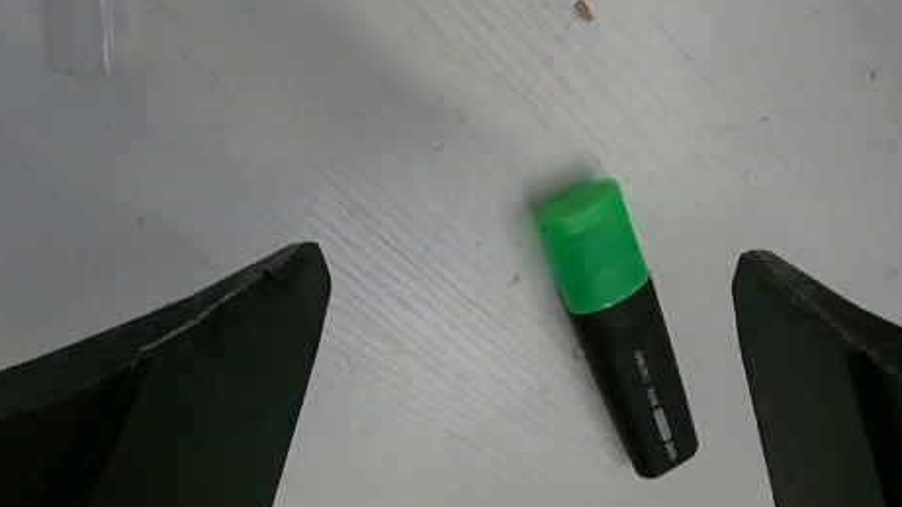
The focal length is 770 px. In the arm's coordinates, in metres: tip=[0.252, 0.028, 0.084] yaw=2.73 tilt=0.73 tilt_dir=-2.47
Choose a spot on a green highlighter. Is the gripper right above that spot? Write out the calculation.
Green highlighter: pixel (601, 273)
Spot straight below the gripper: (440, 181)
Error right in the image ≈ 0.040 m
Error up in the image ≈ -0.027 m
Image right, in the arm's axes = (cos(yaw), sin(yaw)) = (cos(2.73), sin(2.73)) = (-0.916, 0.400)
Image up, in the arm's axes = (-sin(yaw), cos(yaw)) = (-0.400, -0.916)
Move = error right × image right + error up × image up = 0.040 × (-0.916, 0.400) + (-0.027) × (-0.400, -0.916) = (-0.026, 0.041) m
Goal = tip + move = (0.252, 0.028) + (-0.026, 0.041) = (0.226, 0.069) m
Length of the move = √((-0.026)² + 0.041²) = 0.049 m
Lined up (within 0.02 m)? 0.049 ≥ 0.02, so no
